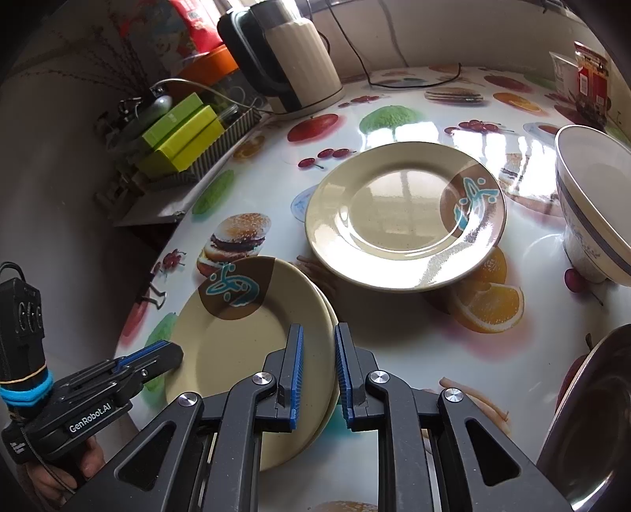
[request] Please compare pixel (x=140, y=316) and pixel (x=333, y=119) and say which is nearer to the camera.
[reply] The nearer one is pixel (x=140, y=316).
[request] camera to pixel (x=234, y=332) distance pls
[reply] Somewhere near 16.1 centimetres.
[request] Give the depth of pixel (x=353, y=338) relative to the camera.
[reply] It's about 14.1 centimetres away.
[request] Depth of pixel (x=283, y=210) from the viewer?
[reply] The depth is 23.4 centimetres.
[request] Need depth of pixel (x=481, y=223) from the camera.
[reply] Approximately 12.5 centimetres.
